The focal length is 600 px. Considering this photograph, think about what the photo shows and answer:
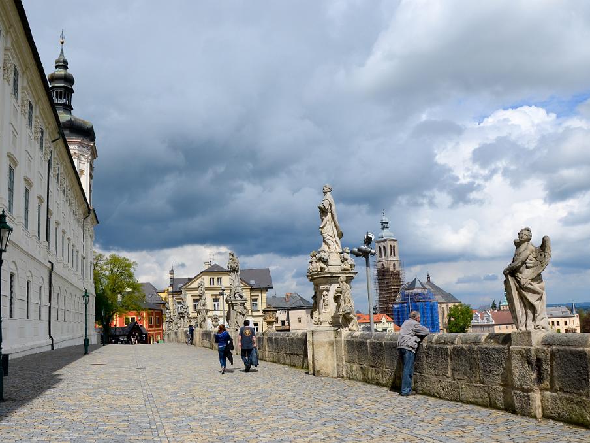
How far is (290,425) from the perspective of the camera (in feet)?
25.6

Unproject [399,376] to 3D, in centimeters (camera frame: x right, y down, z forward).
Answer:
(187, 277, 1076)

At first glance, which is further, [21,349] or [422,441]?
[21,349]

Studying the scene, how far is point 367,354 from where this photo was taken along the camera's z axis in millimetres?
12216

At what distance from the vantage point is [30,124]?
2593 cm

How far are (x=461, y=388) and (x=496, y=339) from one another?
1043mm

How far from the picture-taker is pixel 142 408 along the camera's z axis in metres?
9.54

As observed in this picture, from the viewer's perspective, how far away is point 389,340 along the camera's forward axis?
11.3 metres

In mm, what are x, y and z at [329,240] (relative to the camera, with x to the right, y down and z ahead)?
(904, 500, 15595)

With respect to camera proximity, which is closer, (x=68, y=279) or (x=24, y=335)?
(x=24, y=335)

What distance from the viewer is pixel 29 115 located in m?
25.9

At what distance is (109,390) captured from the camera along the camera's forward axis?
40.1 ft

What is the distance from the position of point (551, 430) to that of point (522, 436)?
40 centimetres

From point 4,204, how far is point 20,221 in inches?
149

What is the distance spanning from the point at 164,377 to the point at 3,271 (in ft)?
27.4

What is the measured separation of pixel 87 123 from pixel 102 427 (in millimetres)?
59361

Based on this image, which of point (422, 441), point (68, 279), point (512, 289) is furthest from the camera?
point (68, 279)

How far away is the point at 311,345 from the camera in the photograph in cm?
1440

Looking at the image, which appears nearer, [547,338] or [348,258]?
[547,338]

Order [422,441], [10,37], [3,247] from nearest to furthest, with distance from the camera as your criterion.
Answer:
1. [422,441]
2. [3,247]
3. [10,37]

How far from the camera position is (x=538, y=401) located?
7430mm

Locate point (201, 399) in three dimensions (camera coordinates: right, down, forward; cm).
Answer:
(-165, 316, 1062)

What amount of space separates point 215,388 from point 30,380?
4550mm
